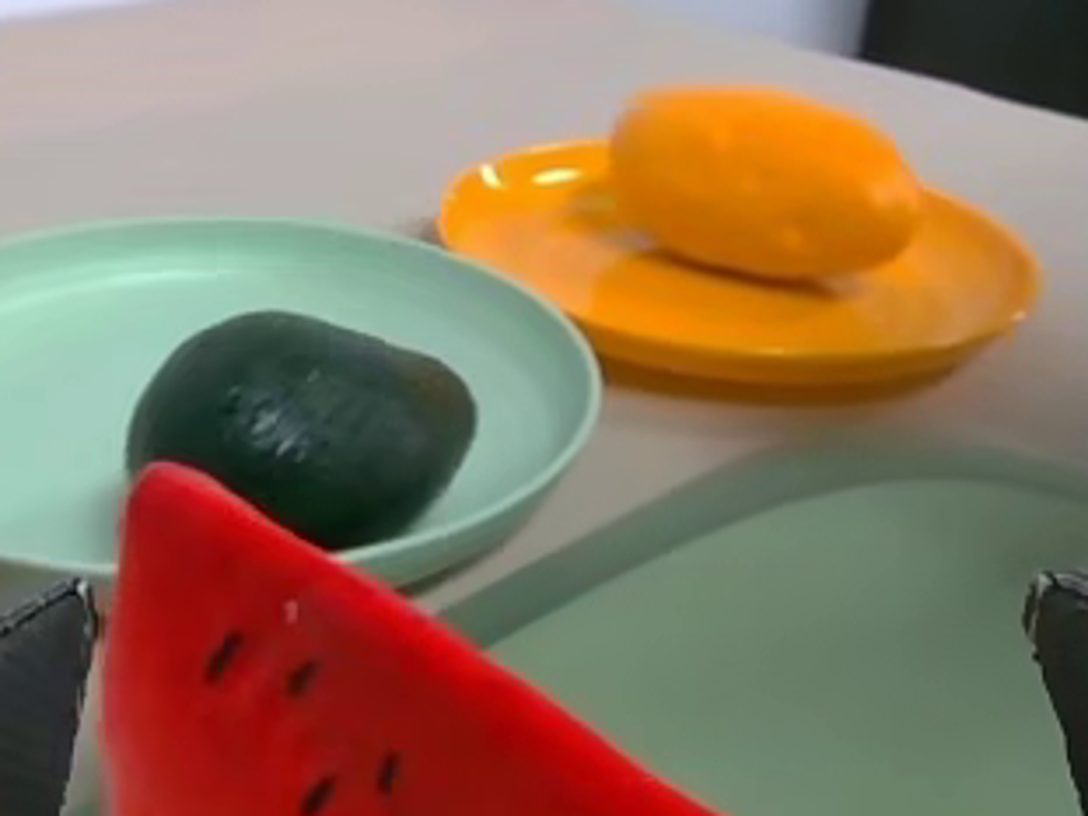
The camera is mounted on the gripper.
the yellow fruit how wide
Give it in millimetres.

58mm

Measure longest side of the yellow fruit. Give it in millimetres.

95mm

